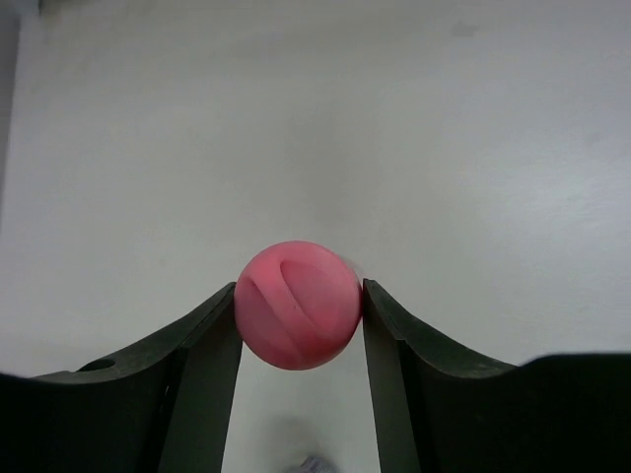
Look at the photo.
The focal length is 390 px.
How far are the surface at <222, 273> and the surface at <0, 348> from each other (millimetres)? 317 millimetres
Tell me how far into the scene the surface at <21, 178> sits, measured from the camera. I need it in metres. 0.462 metres
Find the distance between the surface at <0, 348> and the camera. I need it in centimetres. 44.8 centimetres
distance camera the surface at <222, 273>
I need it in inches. 13.6 inches
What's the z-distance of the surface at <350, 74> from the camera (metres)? 0.320 metres
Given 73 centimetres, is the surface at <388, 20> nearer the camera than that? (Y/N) Y
